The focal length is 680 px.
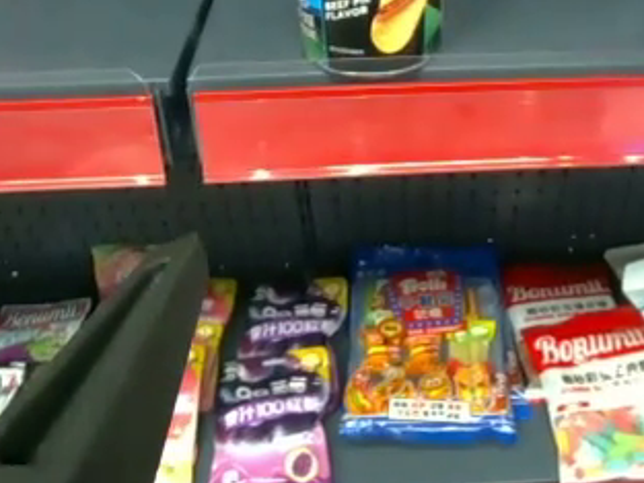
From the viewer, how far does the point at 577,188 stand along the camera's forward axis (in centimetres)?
71.4

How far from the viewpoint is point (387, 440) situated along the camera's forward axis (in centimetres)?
61.7

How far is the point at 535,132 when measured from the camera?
0.301m

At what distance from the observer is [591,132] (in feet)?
0.981

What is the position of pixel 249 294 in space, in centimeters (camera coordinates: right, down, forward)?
(-7.7, 6.1, 76.9)

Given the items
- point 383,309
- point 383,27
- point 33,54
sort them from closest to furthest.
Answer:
point 383,27 < point 33,54 < point 383,309

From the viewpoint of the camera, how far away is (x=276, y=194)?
0.741 metres

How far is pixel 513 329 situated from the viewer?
679 millimetres

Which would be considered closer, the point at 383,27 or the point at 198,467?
the point at 383,27

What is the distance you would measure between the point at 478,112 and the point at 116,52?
0.575ft

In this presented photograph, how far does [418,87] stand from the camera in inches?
11.87

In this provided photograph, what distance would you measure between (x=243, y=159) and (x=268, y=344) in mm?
418

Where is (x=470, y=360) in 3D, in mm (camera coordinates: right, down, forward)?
(145, 117, 642)

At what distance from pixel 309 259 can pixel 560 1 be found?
475 mm

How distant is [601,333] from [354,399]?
0.250 meters

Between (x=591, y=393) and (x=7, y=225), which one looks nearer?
(x=591, y=393)

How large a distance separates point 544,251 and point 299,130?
1.753 ft

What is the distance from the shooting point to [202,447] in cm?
64.0

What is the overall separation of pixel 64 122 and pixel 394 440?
0.417 metres

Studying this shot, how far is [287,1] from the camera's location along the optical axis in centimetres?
37.4

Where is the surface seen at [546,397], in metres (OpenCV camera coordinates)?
(0.214, 0.150, 0.615)

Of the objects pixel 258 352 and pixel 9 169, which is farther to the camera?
pixel 258 352

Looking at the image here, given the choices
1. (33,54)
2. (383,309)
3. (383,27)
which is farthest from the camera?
(383,309)
